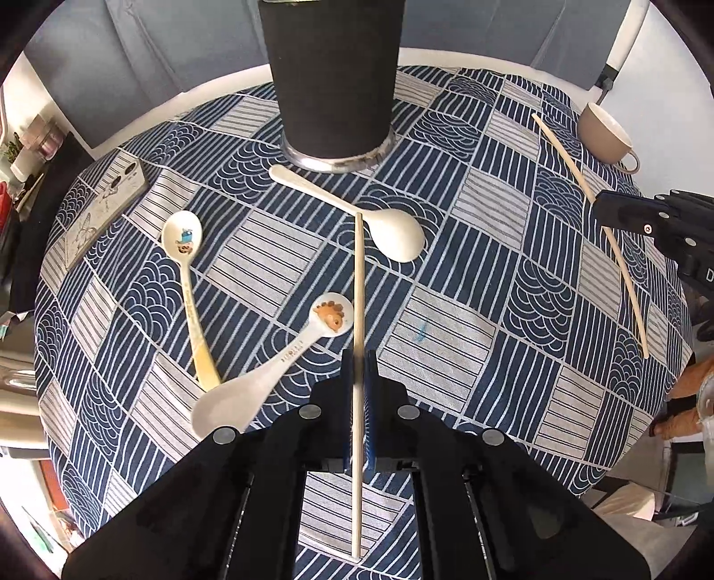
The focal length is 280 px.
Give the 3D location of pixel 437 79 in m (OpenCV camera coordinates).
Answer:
(0.120, -0.311, 0.304)

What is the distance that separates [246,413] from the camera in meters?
0.157

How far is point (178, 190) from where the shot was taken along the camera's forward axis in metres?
0.231

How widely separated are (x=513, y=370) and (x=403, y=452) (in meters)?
0.160

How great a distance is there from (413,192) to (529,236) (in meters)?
0.120

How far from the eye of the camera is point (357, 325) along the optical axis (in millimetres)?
132

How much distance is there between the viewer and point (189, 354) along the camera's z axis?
0.182 m

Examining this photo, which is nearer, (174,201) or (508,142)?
(174,201)

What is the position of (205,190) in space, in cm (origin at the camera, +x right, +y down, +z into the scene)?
(-14.8, -9.8, 23.0)

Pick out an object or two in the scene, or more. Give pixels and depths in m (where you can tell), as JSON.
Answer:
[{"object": "blue patterned cloth", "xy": [491, 277], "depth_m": 0.205}, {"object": "wooden chopstick", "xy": [358, 312], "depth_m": 0.134}, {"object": "plain white spoon", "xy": [393, 232], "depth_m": 0.201}, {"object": "black utensil holder", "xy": [333, 80], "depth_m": 0.151}, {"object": "yellow-handled spoon", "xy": [181, 236], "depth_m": 0.210}, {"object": "pale case", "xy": [103, 205]}]

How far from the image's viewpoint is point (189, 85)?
0.970 feet

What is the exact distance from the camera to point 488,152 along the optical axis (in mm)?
251

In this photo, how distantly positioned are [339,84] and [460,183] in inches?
5.66

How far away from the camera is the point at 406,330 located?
0.191 metres

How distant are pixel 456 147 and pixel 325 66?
0.173 m

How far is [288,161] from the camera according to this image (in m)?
0.242

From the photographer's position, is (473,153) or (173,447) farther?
(473,153)

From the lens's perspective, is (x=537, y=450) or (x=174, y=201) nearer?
(x=537, y=450)
